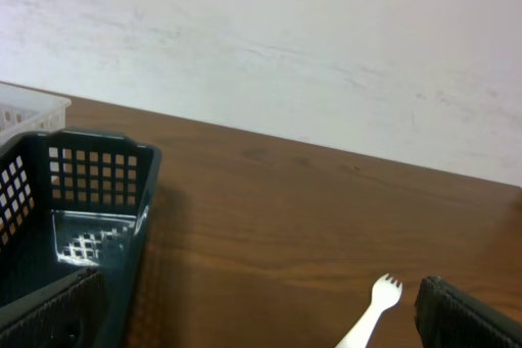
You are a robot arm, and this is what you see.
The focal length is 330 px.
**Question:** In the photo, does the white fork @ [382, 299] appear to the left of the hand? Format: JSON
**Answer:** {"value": false}

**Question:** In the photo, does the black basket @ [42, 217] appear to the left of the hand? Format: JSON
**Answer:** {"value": true}

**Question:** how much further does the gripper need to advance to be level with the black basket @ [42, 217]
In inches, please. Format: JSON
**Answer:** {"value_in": 8.3}

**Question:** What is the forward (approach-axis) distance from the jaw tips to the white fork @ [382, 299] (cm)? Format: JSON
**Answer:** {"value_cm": 17.9}

